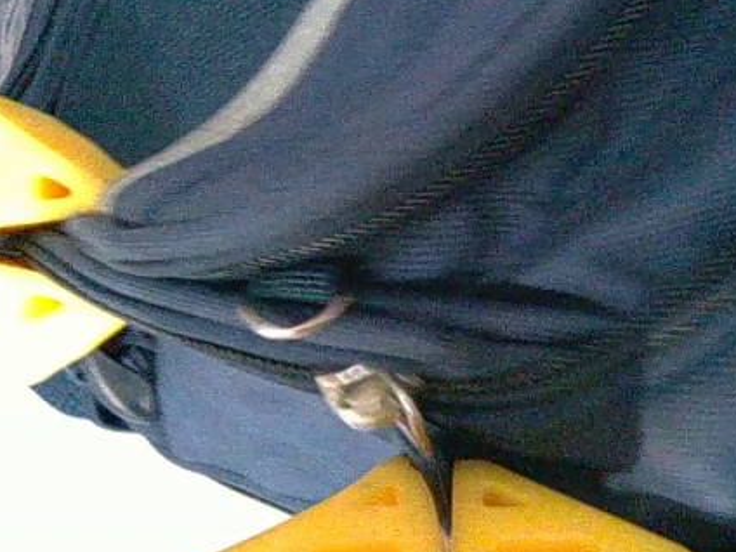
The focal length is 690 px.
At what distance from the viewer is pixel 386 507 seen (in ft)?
0.257

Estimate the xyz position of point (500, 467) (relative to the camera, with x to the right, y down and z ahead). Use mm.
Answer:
(18, 26, 92)

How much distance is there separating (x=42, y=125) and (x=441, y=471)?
9.5cm

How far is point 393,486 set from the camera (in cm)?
8.3

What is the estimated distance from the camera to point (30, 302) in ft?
0.403

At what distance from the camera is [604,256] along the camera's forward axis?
0.081 meters

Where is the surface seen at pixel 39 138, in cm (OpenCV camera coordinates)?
(-5.6, -2.4, 12.2)

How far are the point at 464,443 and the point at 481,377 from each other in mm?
11

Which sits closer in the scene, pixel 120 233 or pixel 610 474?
pixel 610 474

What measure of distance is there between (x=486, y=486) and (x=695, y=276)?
3.5cm

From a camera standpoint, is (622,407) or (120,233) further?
(120,233)

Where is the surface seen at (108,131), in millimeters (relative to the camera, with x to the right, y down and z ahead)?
(-61, -34, 167)

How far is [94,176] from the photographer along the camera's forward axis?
0.124 meters

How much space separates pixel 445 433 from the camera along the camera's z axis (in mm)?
94

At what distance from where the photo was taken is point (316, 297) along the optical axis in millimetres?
97

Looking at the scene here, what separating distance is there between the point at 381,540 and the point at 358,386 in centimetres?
2.5

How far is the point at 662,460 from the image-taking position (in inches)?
3.24

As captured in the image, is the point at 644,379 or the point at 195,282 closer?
the point at 644,379

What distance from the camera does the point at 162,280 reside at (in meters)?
0.106

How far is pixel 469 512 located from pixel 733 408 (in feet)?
0.108
